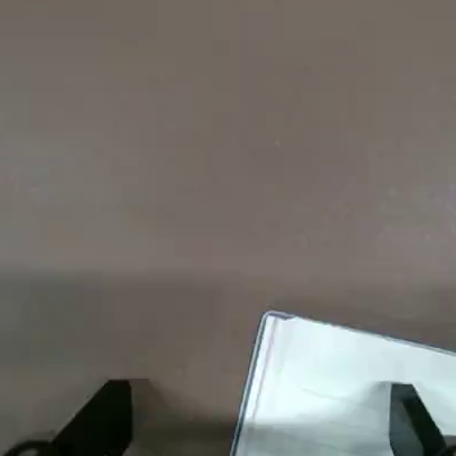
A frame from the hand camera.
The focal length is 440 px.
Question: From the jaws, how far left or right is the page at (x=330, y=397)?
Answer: 2.3cm right

